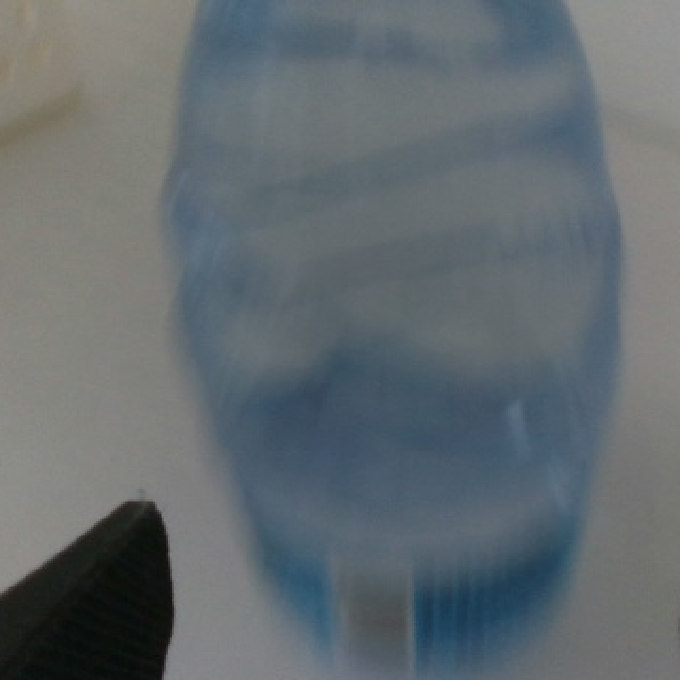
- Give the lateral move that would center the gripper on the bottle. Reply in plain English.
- Looks like 11 mm right.
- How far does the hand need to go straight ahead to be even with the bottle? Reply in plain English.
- Around 98 mm to go.
